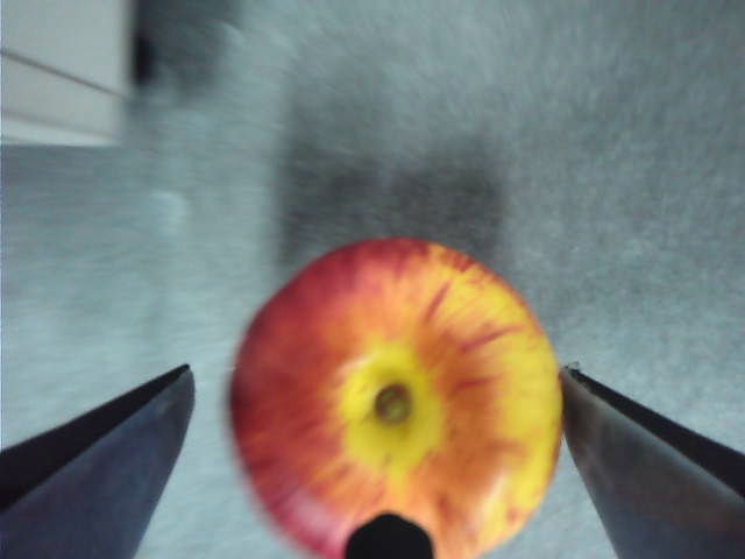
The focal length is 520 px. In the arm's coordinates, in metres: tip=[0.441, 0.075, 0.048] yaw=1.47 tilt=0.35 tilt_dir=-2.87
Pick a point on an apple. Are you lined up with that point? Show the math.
Apple: at (396, 408)
Spot straight below the gripper: (381, 379)
Gap right in the image ≈ 0.006 m
Gap up in the image ≈ 0.000 m
Image right, in the arm's axes = (cos(yaw), sin(yaw)) = (cos(1.47), sin(1.47)) = (0.101, 0.995)
Image up, in the arm's axes = (-sin(yaw), cos(yaw)) = (-0.995, 0.101)
Move = gap right · image right + gap up · image up = 0.006 · (0.101, 0.995) + 0.000 · (-0.995, 0.101) = (0.001, 0.006) m
Goal = tip + move = (0.441, 0.075) + (0.001, 0.006) = (0.442, 0.081) m
Length of the move = √(0.001² + 0.006²) = 0.006 m
Lined up (within 0.02 m)? 0.006 < 0.02, so yes
